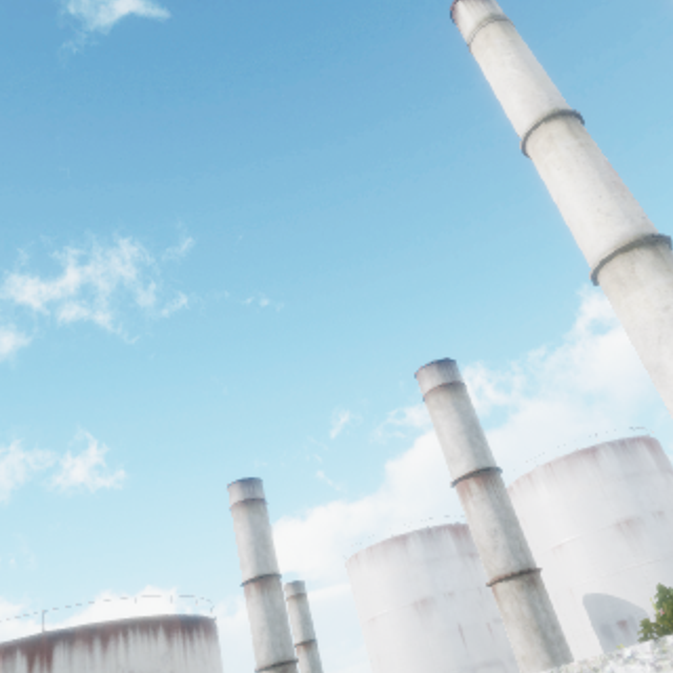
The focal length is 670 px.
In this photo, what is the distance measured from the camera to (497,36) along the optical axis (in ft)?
89.0

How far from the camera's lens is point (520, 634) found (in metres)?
71.2

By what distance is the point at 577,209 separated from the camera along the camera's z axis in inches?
915

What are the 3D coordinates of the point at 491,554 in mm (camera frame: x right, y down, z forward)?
(15975, 22168, 74725)

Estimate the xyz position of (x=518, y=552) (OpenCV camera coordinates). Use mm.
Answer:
(18674, 21727, 74121)

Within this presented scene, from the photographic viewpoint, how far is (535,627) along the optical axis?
7079 centimetres

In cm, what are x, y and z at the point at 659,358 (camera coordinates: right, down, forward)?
(949, 45, 2062)

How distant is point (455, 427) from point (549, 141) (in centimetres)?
5900

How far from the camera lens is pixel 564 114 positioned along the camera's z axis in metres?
24.7

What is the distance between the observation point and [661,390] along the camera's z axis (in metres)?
20.8

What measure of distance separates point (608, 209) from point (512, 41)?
30.2 feet

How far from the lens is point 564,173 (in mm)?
23784

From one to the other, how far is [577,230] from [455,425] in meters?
59.1

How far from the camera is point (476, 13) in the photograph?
92.1ft

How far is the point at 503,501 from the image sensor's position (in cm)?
7680
